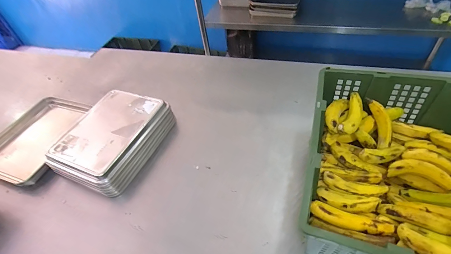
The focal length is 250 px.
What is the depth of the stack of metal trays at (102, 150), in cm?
67.6
